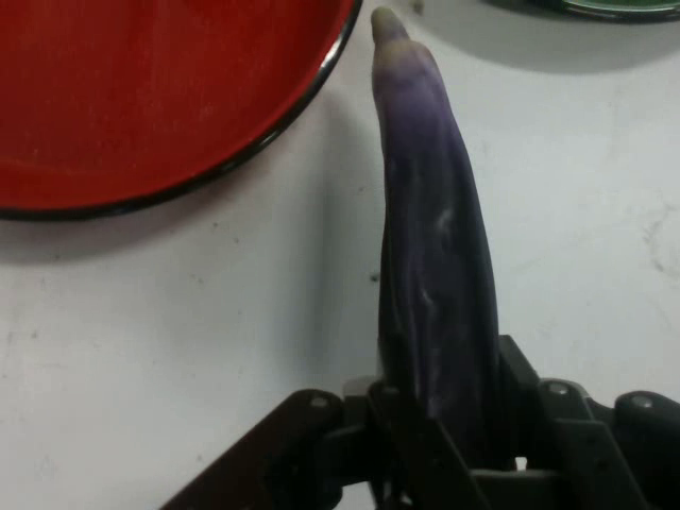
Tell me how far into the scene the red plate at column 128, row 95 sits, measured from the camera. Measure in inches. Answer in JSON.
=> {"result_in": 10.9}
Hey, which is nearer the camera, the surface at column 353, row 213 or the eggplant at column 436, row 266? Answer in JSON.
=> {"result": "eggplant at column 436, row 266"}
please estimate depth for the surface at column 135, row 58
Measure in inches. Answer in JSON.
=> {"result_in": 11.0}
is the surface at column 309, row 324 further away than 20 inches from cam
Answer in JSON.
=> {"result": false}
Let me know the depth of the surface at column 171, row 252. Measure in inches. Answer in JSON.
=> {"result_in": 10.5}
